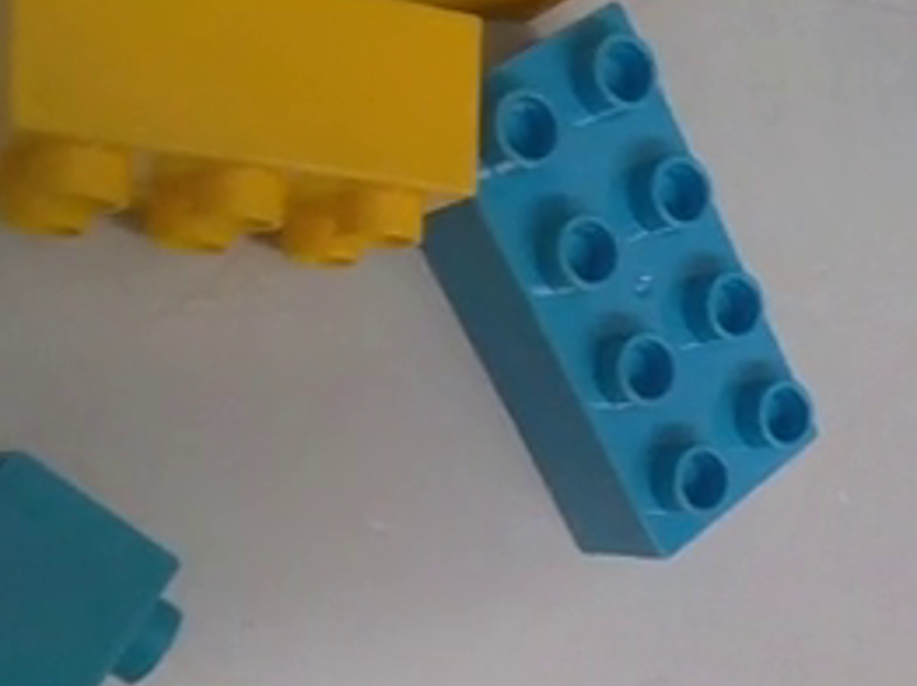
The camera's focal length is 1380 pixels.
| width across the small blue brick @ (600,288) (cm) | 3.5 |
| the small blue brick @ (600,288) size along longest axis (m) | 0.061 |
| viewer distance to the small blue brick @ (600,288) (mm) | 165 |
